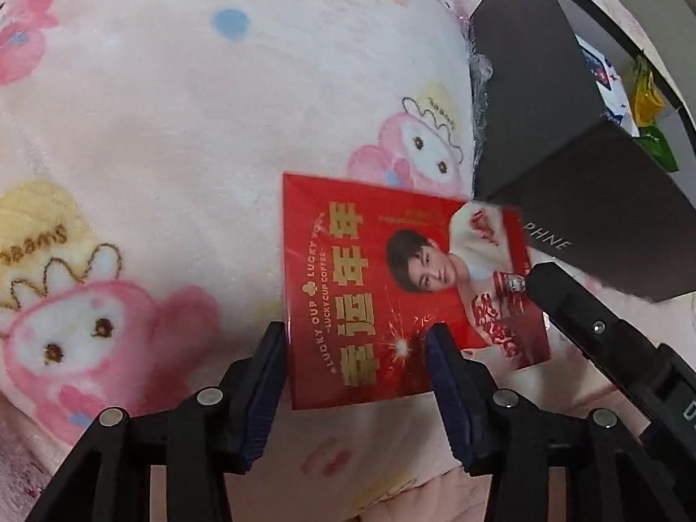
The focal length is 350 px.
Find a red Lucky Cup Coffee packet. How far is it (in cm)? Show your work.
Location: (381, 265)
Edges: (410, 192), (420, 392)
Size in the image = sqrt((420 - 410)^2 + (392 - 192)^2) = 200 px
Physical size ≈ 8.5 cm
Depth = focal length * physical size / size in the image = 350 * 8.5 / 200 = 14.9 cm
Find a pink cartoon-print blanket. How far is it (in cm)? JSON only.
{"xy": [92, 184], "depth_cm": 9.4}
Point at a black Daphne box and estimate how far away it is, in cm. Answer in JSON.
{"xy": [598, 204], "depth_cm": 16.5}
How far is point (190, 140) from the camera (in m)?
0.116
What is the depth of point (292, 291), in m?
0.120
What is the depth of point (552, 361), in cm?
21.4
